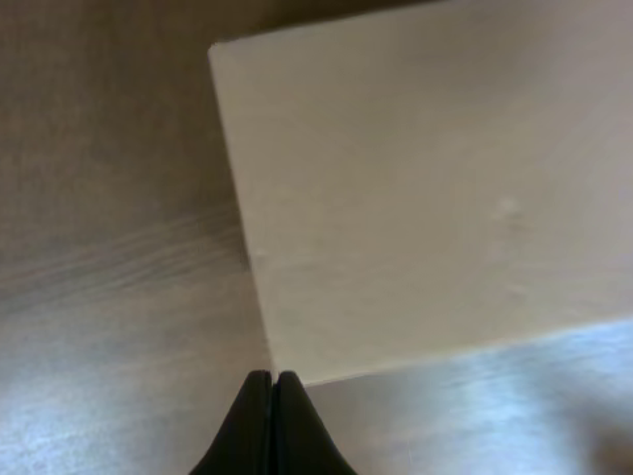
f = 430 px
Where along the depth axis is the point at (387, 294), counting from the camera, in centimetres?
Estimated at 18.4 cm.
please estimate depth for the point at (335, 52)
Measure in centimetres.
Looks like 16.1 cm.
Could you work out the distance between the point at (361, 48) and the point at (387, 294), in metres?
Roughly 0.098 m in a straight line.
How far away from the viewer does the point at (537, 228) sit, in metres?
0.189 m or so.
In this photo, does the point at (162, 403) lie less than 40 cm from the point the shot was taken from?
Yes
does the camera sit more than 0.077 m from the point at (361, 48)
Yes
